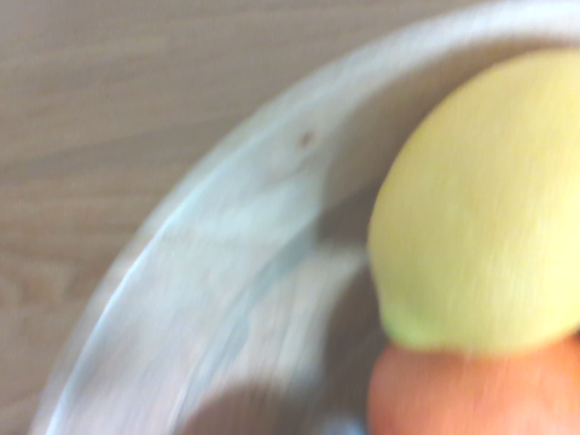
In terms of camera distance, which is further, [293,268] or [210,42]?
[210,42]

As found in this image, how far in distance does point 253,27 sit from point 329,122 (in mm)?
134

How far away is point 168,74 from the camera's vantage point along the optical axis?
1.042 feet

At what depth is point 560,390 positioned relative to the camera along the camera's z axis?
0.651 ft

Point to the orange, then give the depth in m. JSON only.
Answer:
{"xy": [491, 433], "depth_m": 0.195}

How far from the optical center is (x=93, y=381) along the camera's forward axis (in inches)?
7.70

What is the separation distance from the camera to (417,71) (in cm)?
19.8

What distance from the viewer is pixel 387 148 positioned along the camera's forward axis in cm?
21.3

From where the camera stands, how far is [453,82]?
205 mm

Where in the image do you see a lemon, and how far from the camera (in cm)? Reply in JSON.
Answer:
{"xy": [521, 197], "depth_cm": 16.8}

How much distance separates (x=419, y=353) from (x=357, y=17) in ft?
0.53

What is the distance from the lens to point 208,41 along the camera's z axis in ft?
1.04

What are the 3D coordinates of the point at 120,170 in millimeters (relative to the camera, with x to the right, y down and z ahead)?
(-72, -20, 315)

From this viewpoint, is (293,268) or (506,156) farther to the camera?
(293,268)

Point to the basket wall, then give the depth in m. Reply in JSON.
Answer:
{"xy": [207, 293], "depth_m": 0.213}

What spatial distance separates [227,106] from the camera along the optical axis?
31.5 centimetres

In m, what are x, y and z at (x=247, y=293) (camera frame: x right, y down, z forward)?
(-0.013, 0.023, 0.223)

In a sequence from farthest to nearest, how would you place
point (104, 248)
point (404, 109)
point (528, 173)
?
point (104, 248) > point (404, 109) > point (528, 173)

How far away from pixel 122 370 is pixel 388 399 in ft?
0.25

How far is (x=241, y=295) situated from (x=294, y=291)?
0.02 metres
